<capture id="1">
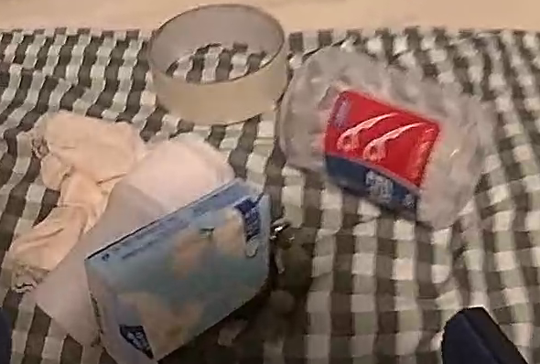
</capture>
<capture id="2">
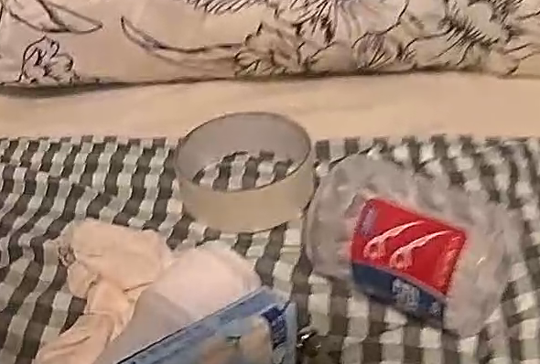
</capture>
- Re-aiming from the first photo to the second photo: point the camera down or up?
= up
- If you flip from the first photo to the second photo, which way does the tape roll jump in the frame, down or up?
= down
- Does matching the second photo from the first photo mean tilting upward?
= yes
